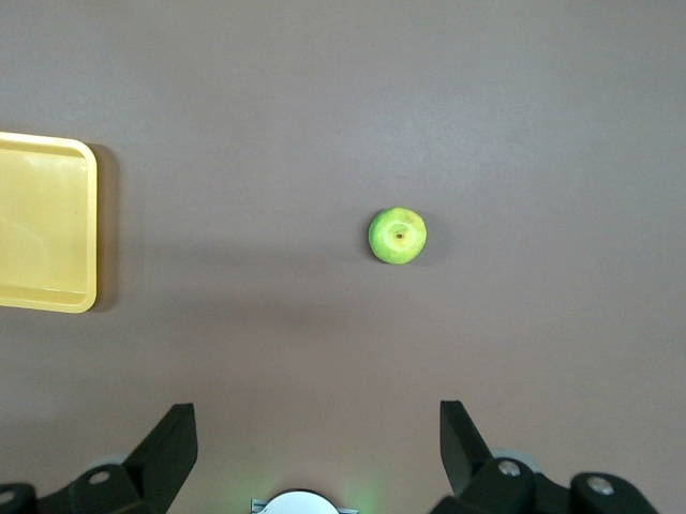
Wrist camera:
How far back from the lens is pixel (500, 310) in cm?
64.5
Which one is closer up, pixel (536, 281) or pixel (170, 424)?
pixel (170, 424)
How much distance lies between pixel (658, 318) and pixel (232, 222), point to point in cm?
67.7
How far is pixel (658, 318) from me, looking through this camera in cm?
63.7
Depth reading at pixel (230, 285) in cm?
65.6
